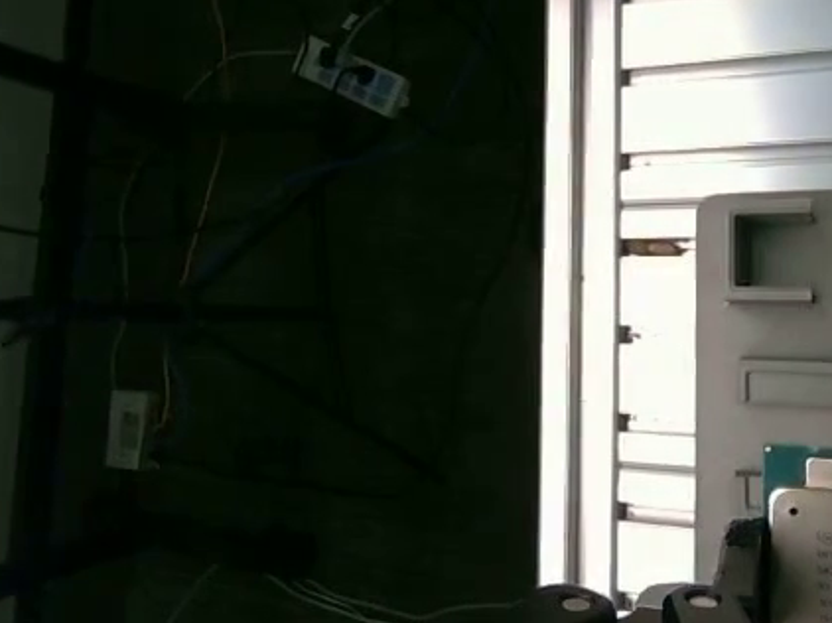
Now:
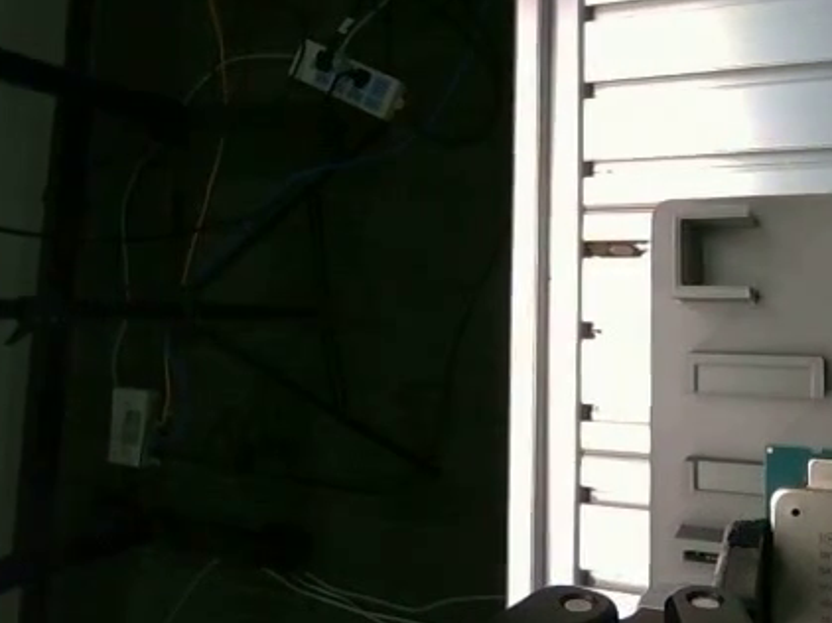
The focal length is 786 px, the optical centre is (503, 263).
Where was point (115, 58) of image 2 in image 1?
[114, 54]
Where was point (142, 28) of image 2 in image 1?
[142, 24]
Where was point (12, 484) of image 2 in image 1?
[8, 488]
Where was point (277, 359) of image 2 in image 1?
[279, 362]
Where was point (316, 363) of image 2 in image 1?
[319, 366]
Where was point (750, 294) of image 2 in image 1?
[811, 296]
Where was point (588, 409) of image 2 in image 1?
[625, 418]
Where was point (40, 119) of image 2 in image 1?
[37, 116]
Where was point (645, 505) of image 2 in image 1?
[690, 523]
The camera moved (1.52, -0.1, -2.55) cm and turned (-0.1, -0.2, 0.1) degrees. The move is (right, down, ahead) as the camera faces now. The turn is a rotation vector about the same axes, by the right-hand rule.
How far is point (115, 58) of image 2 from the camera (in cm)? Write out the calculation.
Same point in image 1: (114, 54)
Lens distortion: small
Without the rotation = (114, 54) rotated by (0.1, 0.2, -0.1) degrees = (117, 54)
Parallax in y = 54 - 58 = -4 px, too small to triangulate
Depth: about 147.3 cm
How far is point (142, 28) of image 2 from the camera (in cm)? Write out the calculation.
Same point in image 1: (142, 24)
Lens distortion: small
Without the rotation = (142, 24) rotated by (0.1, 0.2, -0.1) degrees = (145, 24)
Parallax in y = 24 - 28 = -4 px, too small to triangulate
Depth: about 145.3 cm
